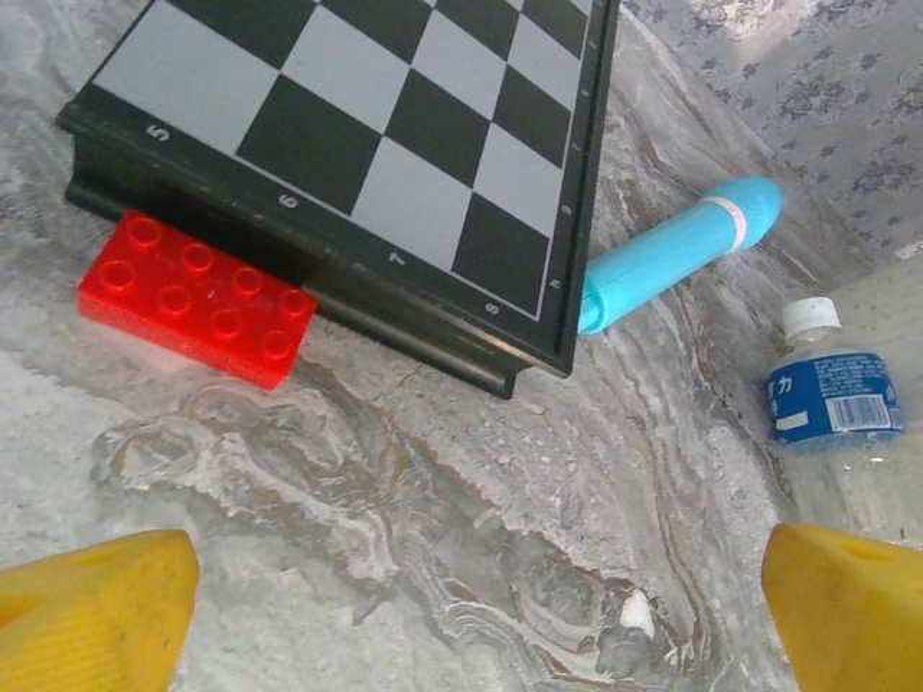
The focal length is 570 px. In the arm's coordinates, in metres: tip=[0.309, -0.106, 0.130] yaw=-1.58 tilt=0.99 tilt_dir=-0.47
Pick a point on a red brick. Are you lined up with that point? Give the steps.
Red brick: at (195, 296)
Going straight down, the gripper lands at: (278, 570)
Error right in the image ≈ -0.042 m
Error up in the image ≈ 0.078 m
Image right, in the arm's axes = (cos(yaw), sin(yaw)) = (cos(-1.58), sin(-1.58)) = (-0.009, -1.000)
Image up, in the arm's axes = (-sin(yaw), cos(yaw)) = (1.000, -0.009)
Move = error right × image right + error up × image up = -0.042 × (-0.009, -1.000) + 0.078 × (1.000, -0.009) = (0.078, 0.041) m
Goal = tip + move = (0.309, -0.106) + (0.078, 0.041) = (0.387, -0.065) m
Length of the move = √(0.078² + 0.041²) = 0.088 m
Lined up (within 0.02 m)? 0.088 ≥ 0.02, so no
